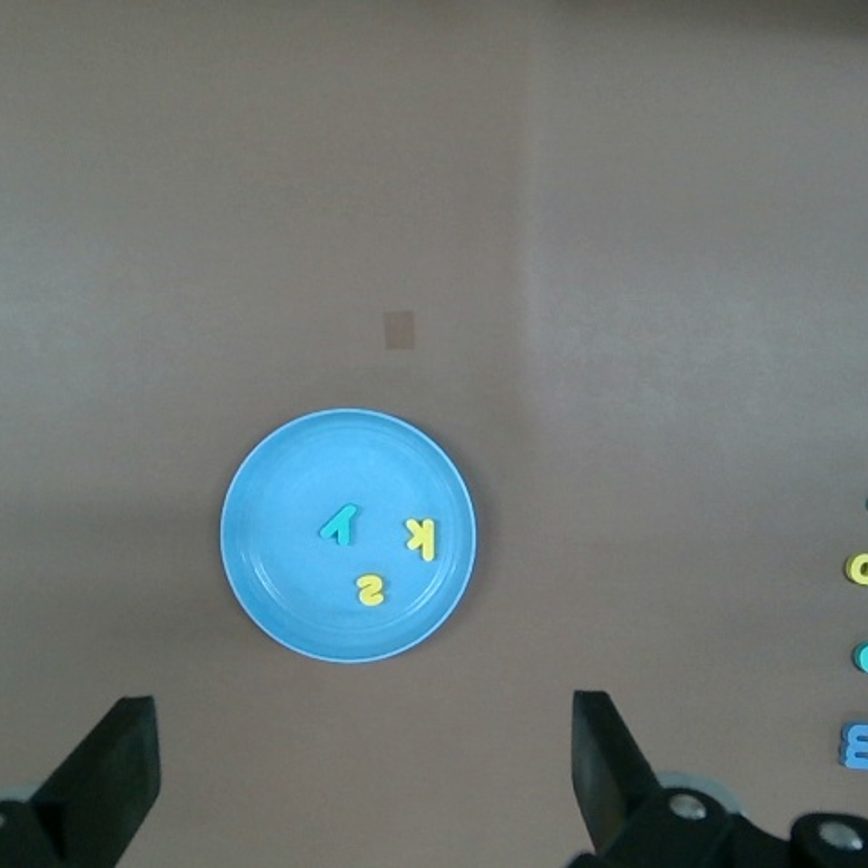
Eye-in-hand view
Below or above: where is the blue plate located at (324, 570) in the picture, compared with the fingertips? above
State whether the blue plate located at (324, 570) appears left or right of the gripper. left
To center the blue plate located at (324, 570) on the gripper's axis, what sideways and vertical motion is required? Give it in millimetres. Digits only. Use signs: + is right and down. (-61, 76)
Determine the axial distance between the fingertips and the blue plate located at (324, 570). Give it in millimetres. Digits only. 394
